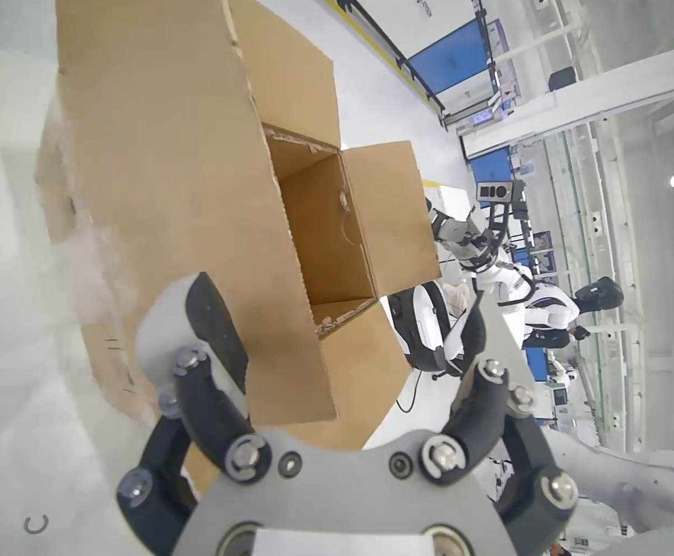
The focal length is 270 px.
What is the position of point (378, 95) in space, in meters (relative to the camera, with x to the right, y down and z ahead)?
(0.429, -1.936, 2.727)

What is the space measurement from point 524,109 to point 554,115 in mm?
534

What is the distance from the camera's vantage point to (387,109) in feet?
9.396

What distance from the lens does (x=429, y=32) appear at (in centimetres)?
287.7

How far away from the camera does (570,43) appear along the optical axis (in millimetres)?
4164

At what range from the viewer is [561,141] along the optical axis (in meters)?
4.947

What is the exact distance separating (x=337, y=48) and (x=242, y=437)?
2904 millimetres

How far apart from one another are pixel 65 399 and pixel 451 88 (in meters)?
5.455

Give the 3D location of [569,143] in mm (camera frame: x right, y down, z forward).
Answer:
(4699, -2731, 4885)

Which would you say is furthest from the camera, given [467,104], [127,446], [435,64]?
[467,104]

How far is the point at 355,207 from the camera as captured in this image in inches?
15.71

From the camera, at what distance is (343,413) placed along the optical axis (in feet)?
0.891

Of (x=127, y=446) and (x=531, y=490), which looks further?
(x=127, y=446)

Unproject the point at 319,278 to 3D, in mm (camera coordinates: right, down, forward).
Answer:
(-31, 1, 473)

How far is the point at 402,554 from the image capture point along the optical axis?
0.149 feet

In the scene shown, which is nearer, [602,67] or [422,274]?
[422,274]

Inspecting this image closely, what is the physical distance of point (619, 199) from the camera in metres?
4.647

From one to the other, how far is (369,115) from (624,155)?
5603 mm

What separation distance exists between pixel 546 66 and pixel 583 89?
3.203ft

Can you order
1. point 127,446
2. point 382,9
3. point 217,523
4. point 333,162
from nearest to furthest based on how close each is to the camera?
point 217,523
point 127,446
point 333,162
point 382,9

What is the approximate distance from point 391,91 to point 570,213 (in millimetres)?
4912

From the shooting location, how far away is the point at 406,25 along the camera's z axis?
8.990 feet

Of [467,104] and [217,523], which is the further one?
[467,104]
